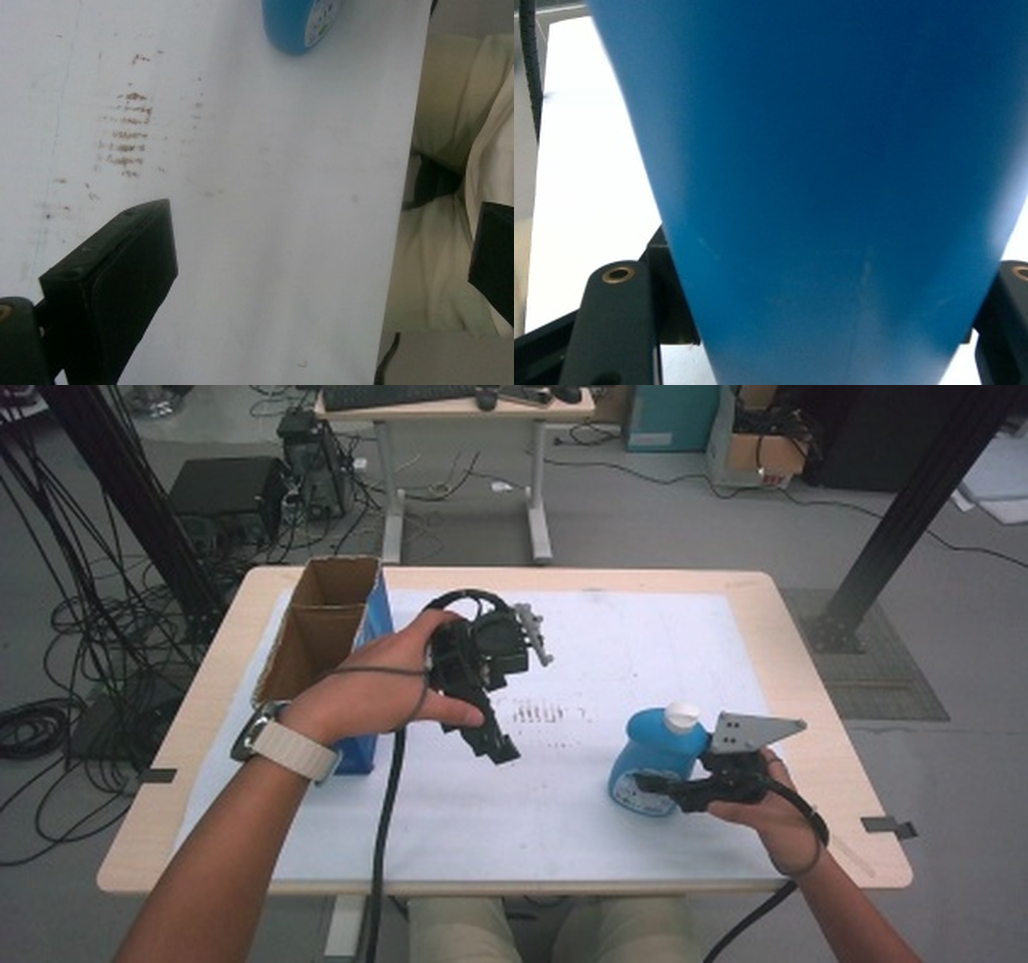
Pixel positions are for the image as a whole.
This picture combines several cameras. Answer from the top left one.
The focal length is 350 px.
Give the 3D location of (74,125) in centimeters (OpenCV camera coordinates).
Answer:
(-15.6, -5.7, 31.1)

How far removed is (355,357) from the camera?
0.933 ft

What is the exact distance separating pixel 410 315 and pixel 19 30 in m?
0.472

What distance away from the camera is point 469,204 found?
1.251 feet

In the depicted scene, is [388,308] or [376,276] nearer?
[376,276]

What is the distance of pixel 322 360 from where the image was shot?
0.941 ft

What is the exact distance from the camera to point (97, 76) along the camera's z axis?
1.022 feet

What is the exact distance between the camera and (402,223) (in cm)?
41.0

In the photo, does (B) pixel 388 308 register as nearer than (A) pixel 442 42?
Yes

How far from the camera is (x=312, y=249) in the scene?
29.1cm

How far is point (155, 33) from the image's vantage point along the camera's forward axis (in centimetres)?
30.9

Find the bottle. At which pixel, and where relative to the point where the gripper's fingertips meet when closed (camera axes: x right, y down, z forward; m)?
(301, 19), offset (0.011, -0.126, 0.126)

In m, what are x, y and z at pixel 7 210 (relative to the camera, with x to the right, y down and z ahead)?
(-0.212, 0.016, 0.313)

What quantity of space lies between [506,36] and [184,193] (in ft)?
1.397

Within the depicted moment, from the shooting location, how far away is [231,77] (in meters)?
0.302

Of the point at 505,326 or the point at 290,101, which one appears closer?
the point at 290,101

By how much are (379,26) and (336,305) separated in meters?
0.243

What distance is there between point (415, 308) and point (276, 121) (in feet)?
0.846
